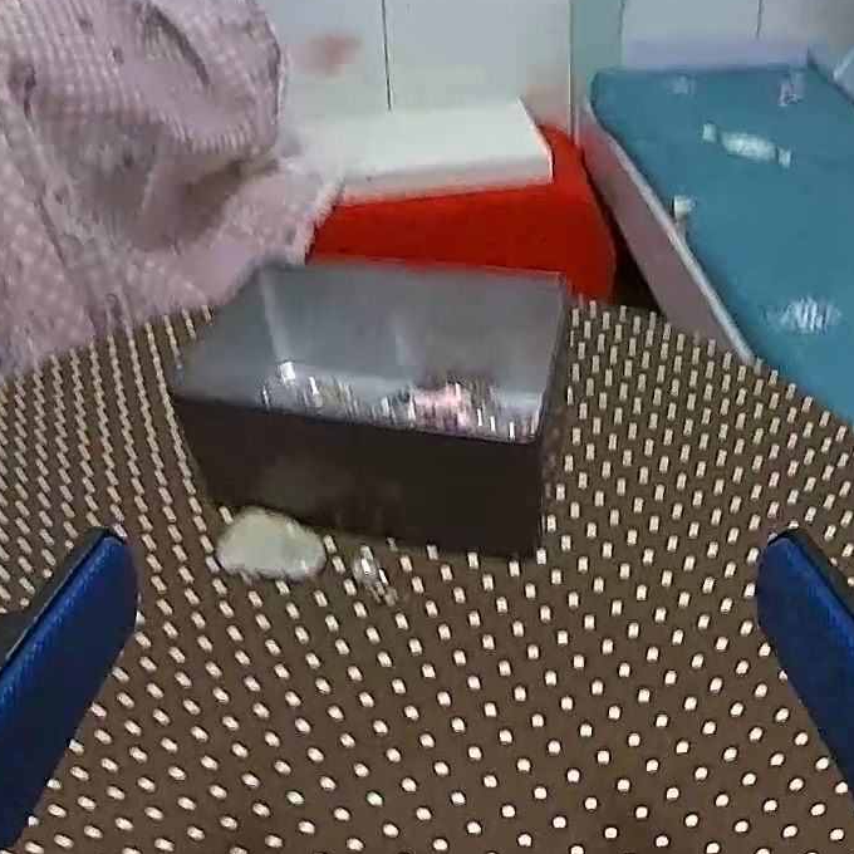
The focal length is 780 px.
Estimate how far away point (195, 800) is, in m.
0.211
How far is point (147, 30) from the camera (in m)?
1.033
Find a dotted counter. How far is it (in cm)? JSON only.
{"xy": [447, 821], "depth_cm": 20.4}
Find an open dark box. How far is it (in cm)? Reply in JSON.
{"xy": [378, 423], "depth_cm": 26.1}
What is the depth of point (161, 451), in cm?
34.8
